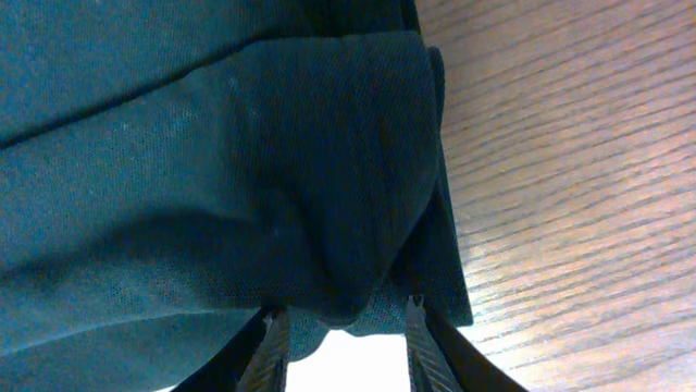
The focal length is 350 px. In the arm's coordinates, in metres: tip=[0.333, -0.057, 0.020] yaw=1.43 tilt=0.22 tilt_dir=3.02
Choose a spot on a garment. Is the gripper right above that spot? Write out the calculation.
Garment: pixel (325, 218)
Spot straight below the gripper: (344, 309)
Offset right in the picture: about -0.005 m
Offset up in the picture: about 0.027 m
Picture right, in the arm's axes = (cos(yaw), sin(yaw)) = (cos(1.43), sin(1.43)) = (0.140, 0.990)
Picture up, in the arm's axes = (-sin(yaw), cos(yaw)) = (-0.990, 0.140)
Move = offset right * picture right + offset up * picture up = -0.005 * (0.140, 0.990) + 0.027 * (-0.990, 0.140) = (-0.027, -0.001) m
New position = tip + move = (0.333, -0.057) + (-0.027, -0.001) = (0.306, -0.058) m
Distance to move = sqrt((-0.027)^2 + (-0.001)^2) = 0.027 m
Lined up (within 0.02 m)? 0.027 >= 0.02, so no
